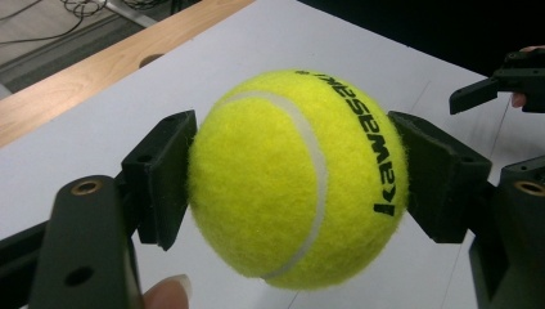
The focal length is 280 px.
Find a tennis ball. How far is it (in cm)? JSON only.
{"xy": [297, 183], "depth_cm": 7.3}
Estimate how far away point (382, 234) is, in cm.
7.9
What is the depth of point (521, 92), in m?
0.24
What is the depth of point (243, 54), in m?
0.38
